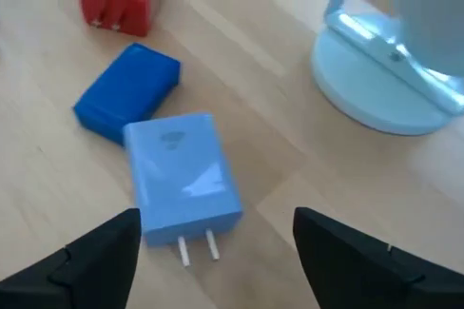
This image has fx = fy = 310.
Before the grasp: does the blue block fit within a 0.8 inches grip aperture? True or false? false
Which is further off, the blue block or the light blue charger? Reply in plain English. Probably the blue block.
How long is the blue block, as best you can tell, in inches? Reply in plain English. About 2.5 inches, I think.
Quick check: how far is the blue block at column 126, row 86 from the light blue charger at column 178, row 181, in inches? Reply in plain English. I get 2.8 inches.
